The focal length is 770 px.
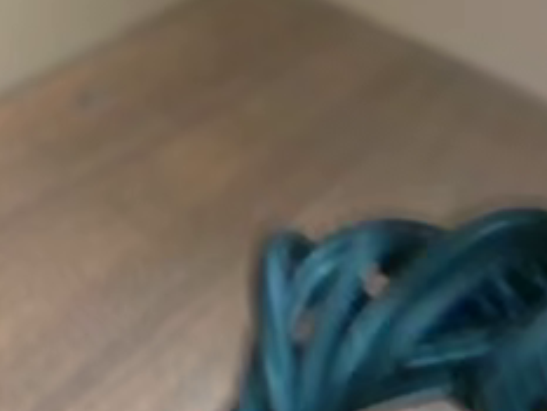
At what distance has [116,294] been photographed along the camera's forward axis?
0.482 m

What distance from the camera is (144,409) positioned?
429 mm

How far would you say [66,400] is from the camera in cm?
41.9

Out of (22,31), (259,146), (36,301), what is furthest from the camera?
(259,146)

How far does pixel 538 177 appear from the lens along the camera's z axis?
699 mm

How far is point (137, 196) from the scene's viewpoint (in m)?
0.553

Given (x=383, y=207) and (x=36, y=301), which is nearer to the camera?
(x=36, y=301)

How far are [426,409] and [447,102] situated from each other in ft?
1.199

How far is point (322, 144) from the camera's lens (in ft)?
2.158

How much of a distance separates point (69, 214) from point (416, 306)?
420 mm

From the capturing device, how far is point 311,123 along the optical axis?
678mm

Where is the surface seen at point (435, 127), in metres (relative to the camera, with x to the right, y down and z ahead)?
(0.145, -0.072, 0.719)

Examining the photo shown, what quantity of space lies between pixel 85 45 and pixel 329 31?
0.274m

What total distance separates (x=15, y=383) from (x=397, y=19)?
591 mm

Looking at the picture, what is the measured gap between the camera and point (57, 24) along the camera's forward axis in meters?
0.618

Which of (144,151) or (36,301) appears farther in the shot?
(144,151)

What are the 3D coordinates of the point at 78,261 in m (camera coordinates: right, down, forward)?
(-0.129, 0.037, 0.493)

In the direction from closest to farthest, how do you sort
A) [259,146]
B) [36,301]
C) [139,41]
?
[36,301]
[259,146]
[139,41]

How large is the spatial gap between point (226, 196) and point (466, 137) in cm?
25.9

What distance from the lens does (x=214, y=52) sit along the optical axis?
72.8 cm

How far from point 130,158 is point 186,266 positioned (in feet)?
0.378

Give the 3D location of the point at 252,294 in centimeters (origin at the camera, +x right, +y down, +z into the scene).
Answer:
(-1.5, 5.7, 49.9)
